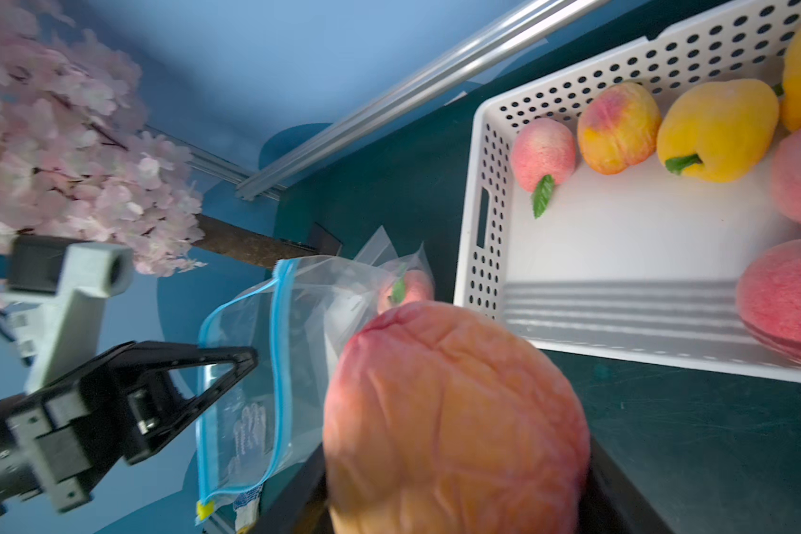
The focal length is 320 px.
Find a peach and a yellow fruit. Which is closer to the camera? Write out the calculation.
Peach: at (456, 437), depth ~ 6.8 cm
Yellow fruit: at (715, 135), depth ~ 24.3 cm
Comparison: 6.8 < 24.3
Closer to the camera: peach
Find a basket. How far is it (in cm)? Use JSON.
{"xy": [611, 279], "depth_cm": 31.9}
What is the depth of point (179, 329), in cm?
74.2
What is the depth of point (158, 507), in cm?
70.9
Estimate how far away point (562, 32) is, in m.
0.41
